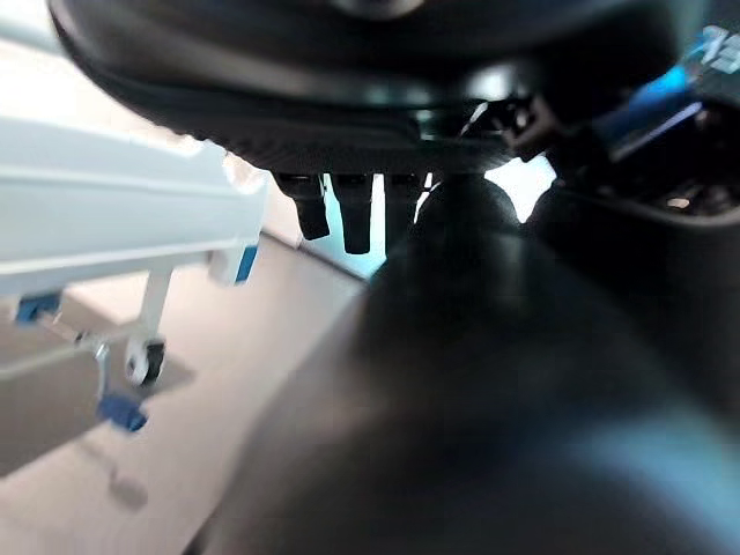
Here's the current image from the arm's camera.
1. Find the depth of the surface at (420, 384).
0.070 m
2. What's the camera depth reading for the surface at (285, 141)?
0.065 m
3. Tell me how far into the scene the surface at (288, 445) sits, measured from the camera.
0.073 m
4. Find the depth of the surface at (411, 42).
0.047 m
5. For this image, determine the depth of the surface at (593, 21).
0.046 m
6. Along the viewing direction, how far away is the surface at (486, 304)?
0.066 m
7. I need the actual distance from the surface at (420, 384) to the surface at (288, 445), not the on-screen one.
0.031 m
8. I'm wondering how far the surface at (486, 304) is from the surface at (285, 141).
0.048 m
